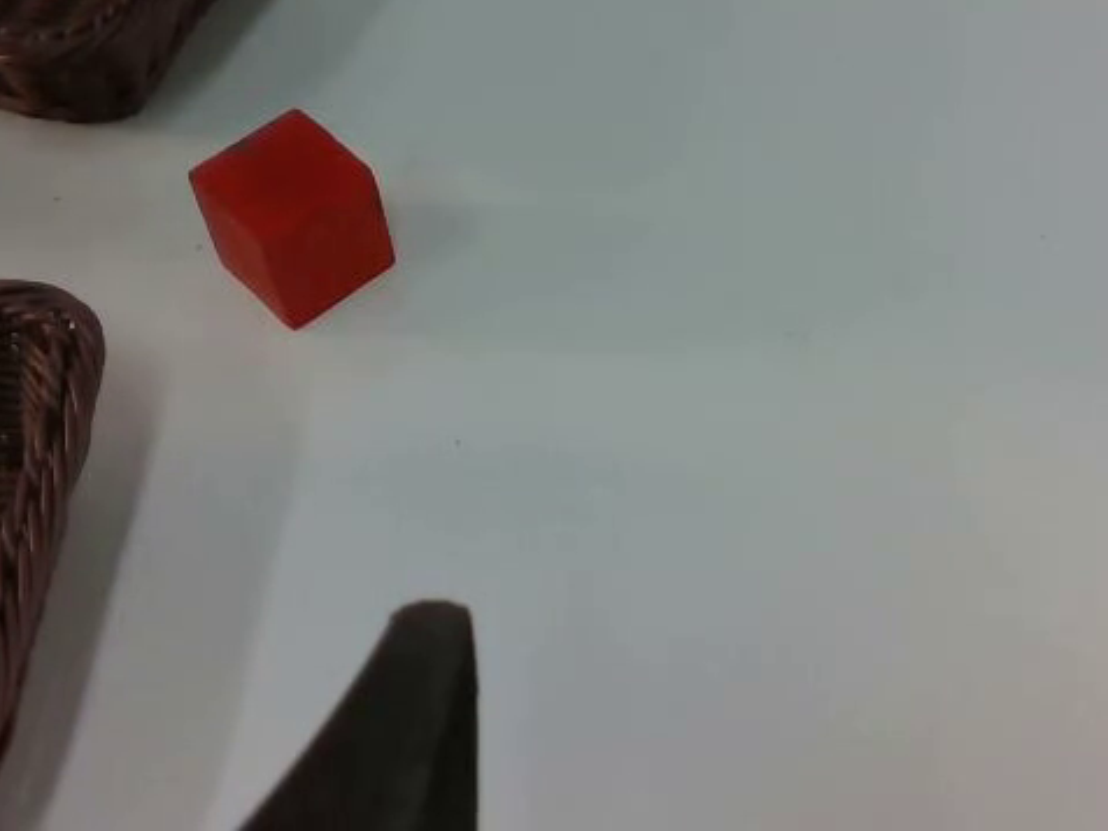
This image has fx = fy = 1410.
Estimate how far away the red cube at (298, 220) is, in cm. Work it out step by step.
Actual size ≈ 6.6 cm
Endpoints: (244, 139), (348, 294)
Apparent size = √((348 - 244)² + (294 - 139)²) = 187 px
Depth = focal length × actual size / apparent size = 1410 × 6.6 / 187 = 49.8 cm
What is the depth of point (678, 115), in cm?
56.8
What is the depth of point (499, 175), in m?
0.554
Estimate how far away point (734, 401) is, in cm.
47.4
